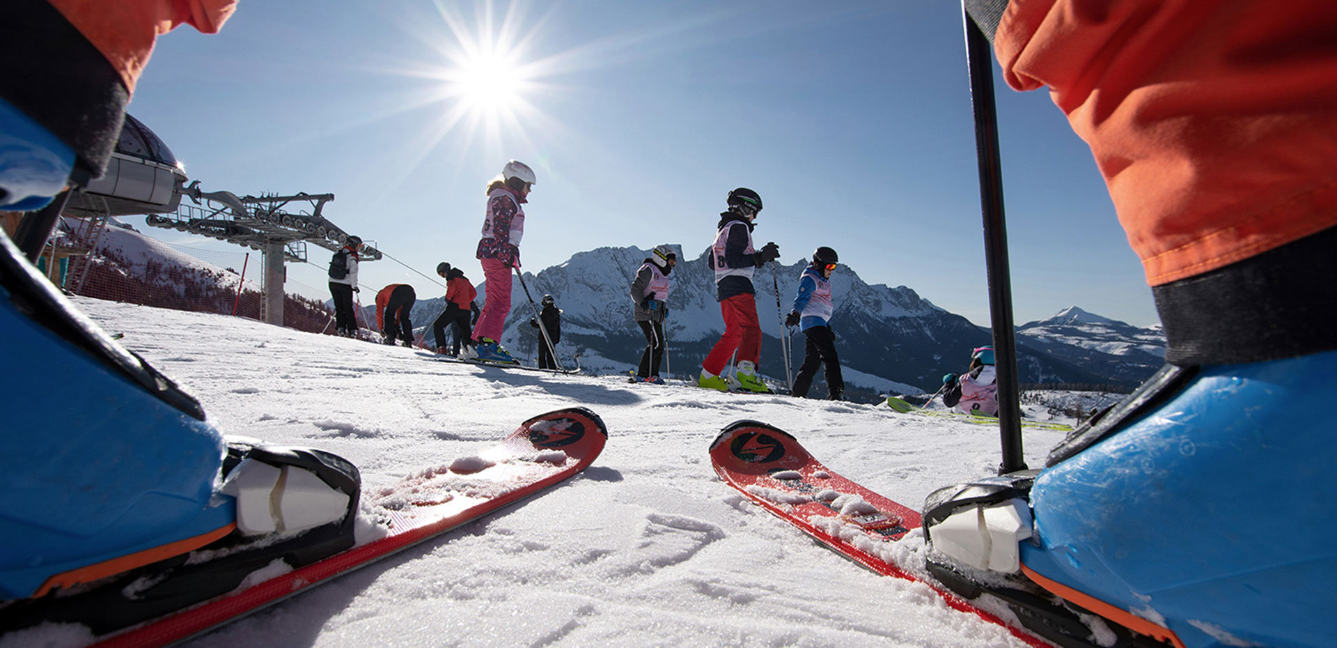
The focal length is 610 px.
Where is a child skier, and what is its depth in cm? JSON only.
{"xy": [501, 256], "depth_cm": 446.0}
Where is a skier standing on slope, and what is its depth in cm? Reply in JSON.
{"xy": [737, 295], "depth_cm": 441.6}
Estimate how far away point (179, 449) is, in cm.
117.4
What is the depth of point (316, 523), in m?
1.272
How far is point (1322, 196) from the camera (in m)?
1.047
